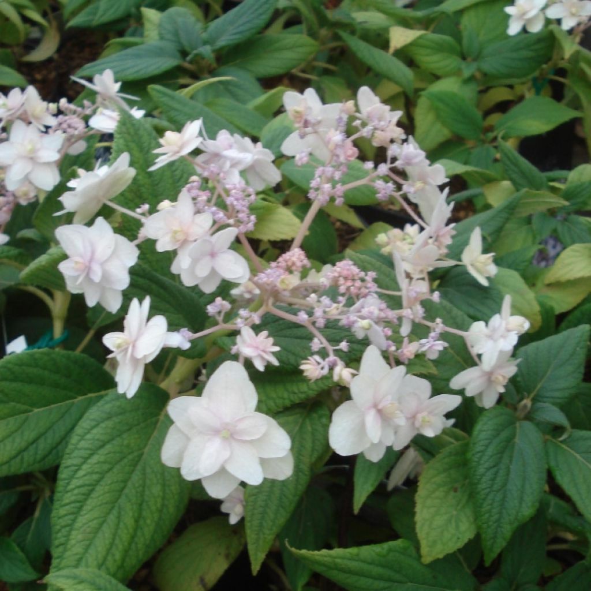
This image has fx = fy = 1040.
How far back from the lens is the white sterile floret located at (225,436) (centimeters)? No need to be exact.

It's about 29 cm away.

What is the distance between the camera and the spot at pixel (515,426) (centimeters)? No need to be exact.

35 cm or so.

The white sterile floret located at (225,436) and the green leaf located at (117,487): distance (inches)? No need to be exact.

Around 2 in, point to point.

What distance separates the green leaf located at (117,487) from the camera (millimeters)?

Depth: 324 mm.

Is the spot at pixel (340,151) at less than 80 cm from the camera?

yes

